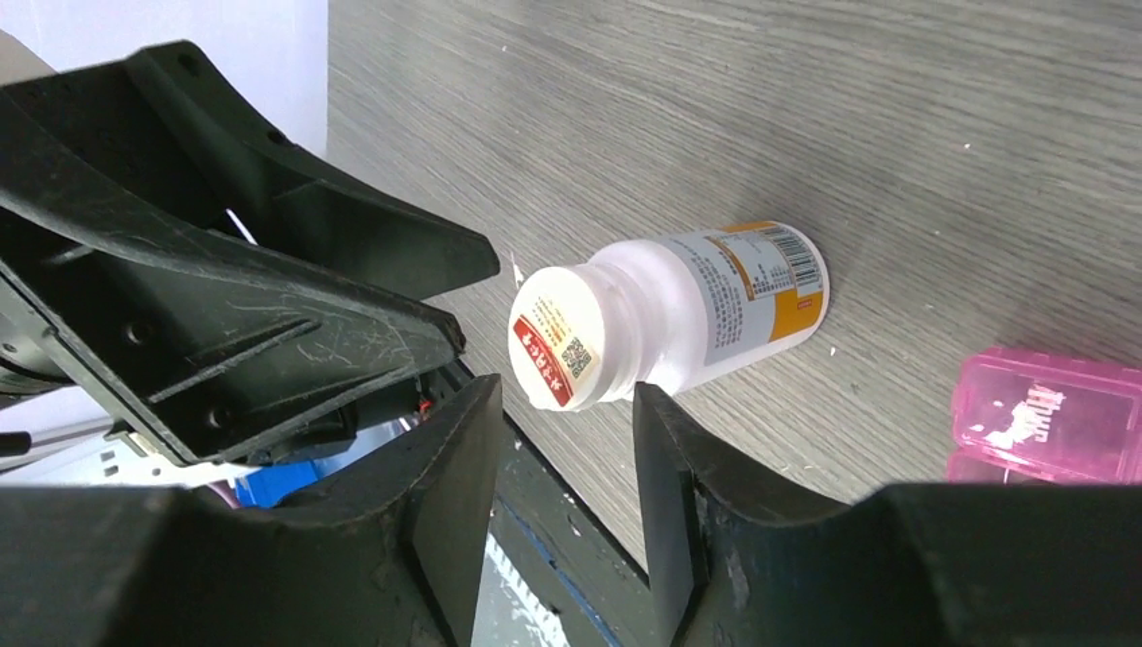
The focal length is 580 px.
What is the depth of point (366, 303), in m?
0.15
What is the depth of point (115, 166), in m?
0.15
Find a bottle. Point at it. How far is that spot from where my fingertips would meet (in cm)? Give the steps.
Where the fingertips would meet: pixel (562, 391), depth ≈ 14.9 cm
Bottle: pixel (679, 306), depth ≈ 16.1 cm
Forward = object depth − fingertip depth = 16.1 − 14.9 = 1.2 cm
Right of the fingertips ≈ 3.2 cm
Down from the fingertips ≈ -2.2 cm
Total distance = √(forward² + right² + down²) = √(1.2² + 3.2² + (-2.2)²) = 4.1 cm
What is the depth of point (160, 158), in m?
0.16
